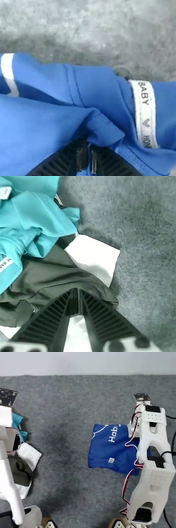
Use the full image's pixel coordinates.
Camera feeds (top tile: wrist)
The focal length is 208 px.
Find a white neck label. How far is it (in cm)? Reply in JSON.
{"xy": [144, 113], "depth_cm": 11.4}
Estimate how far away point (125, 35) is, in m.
0.113
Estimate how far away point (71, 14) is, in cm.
11.0
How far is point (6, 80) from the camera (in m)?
0.109
